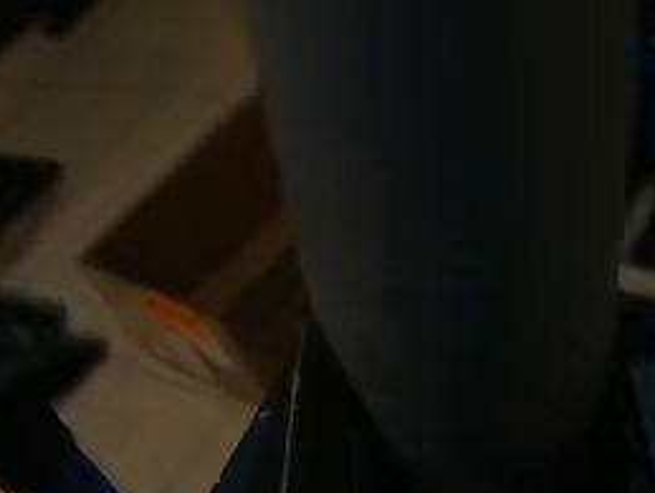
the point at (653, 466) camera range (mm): 71
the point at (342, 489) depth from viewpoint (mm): 73
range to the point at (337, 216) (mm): 63
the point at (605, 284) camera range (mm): 69
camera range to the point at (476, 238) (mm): 61
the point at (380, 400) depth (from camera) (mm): 75
